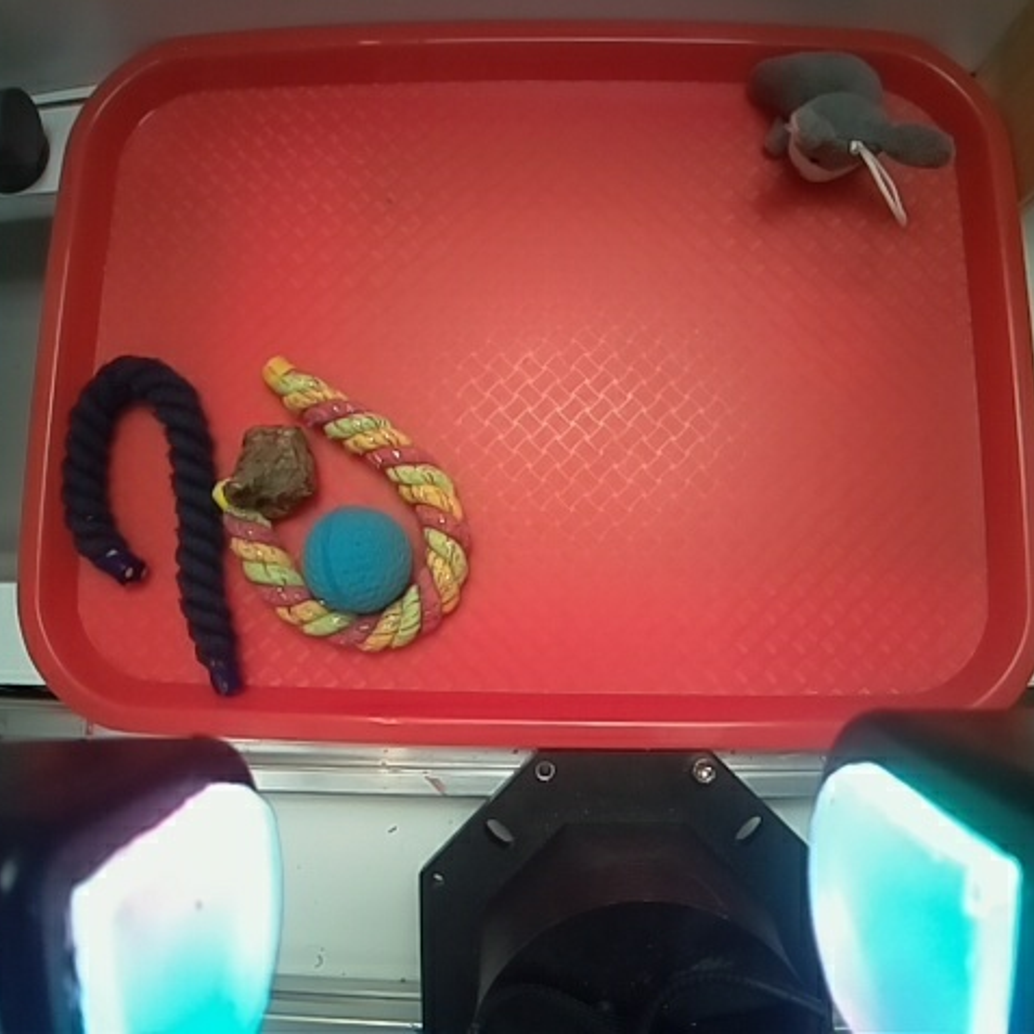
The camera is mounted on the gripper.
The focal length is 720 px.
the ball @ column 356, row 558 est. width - 4.0 cm
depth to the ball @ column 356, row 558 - 26.6 cm
